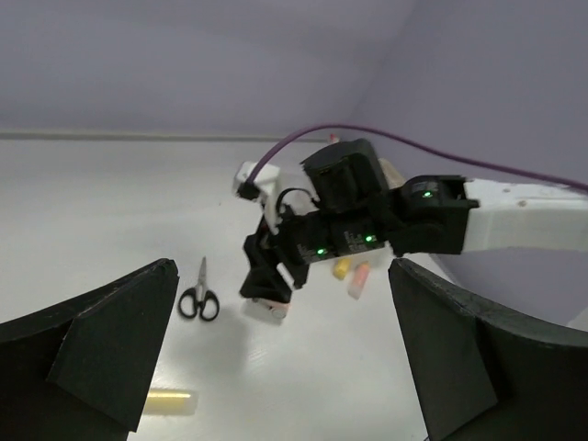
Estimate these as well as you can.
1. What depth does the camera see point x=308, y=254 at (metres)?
0.399 m
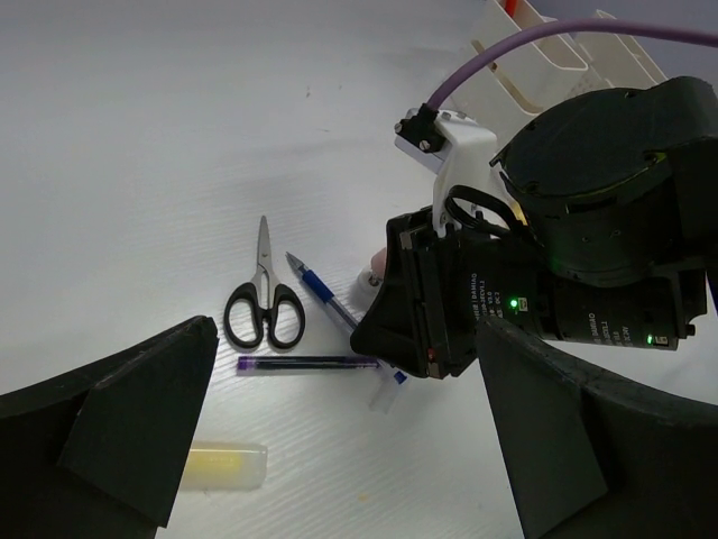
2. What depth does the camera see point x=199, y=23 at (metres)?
0.454 m
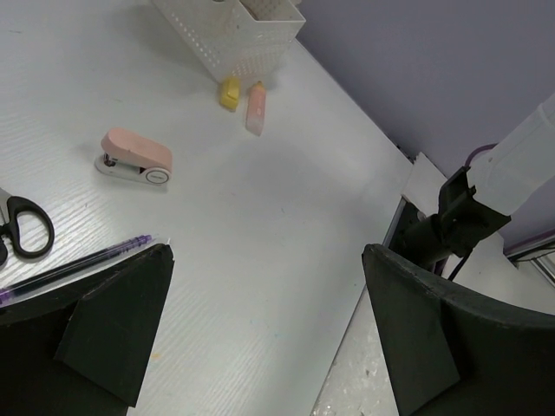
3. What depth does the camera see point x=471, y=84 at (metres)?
0.620 m
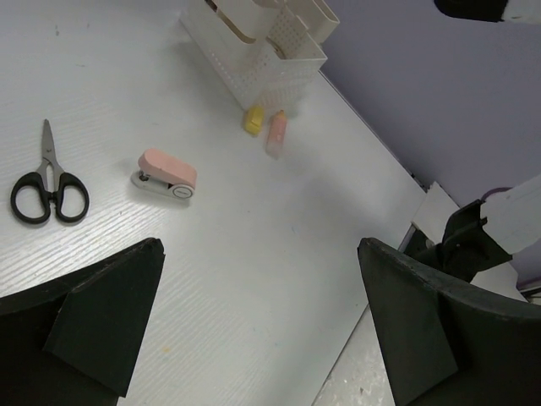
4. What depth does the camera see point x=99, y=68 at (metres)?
0.392 m
